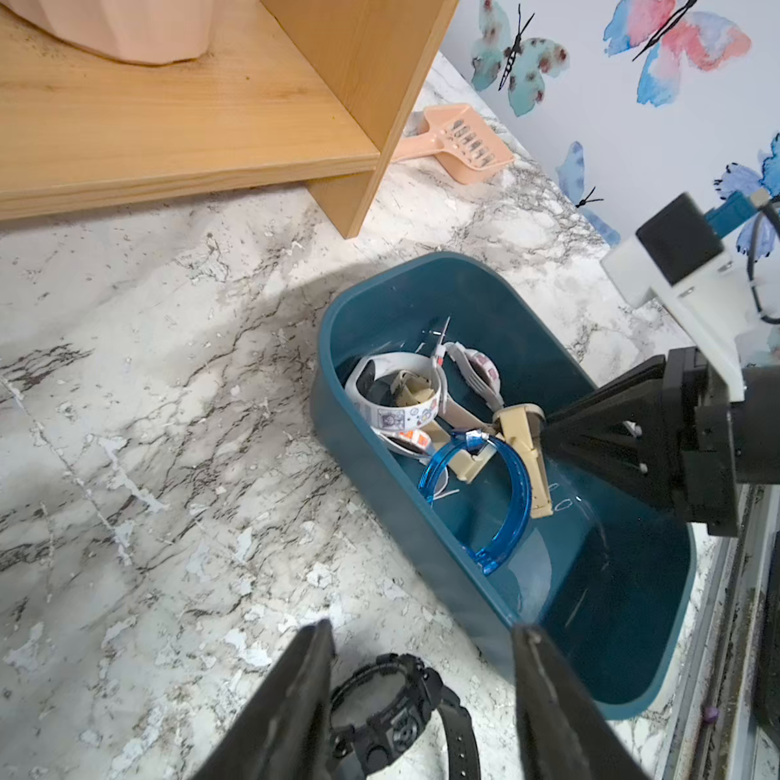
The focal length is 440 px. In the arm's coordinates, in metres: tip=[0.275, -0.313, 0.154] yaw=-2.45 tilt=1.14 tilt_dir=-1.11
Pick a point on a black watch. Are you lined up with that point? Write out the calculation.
Black watch: pixel (384, 702)
Going straight down, the gripper lands at: (283, 688)
Gap right in the picture ~ 0.031 m
Gap up in the picture ~ -0.006 m
Picture right, in the arm's axes = (cos(yaw), sin(yaw)) = (cos(-2.45), sin(-2.45)) = (-0.770, -0.638)
Picture up, in the arm's axes = (-sin(yaw), cos(yaw)) = (0.638, -0.770)
Move = gap right * picture right + gap up * picture up = 0.031 * (-0.770, -0.638) + (-0.006) * (0.638, -0.770) = (-0.028, -0.015) m
Target = tip + move = (0.275, -0.313) + (-0.028, -0.015) = (0.247, -0.328) m
Length of the move = sqrt((-0.028)**2 + (-0.015)**2) = 0.032 m
Lined up (within 0.02 m)? 0.032 >= 0.02, so no
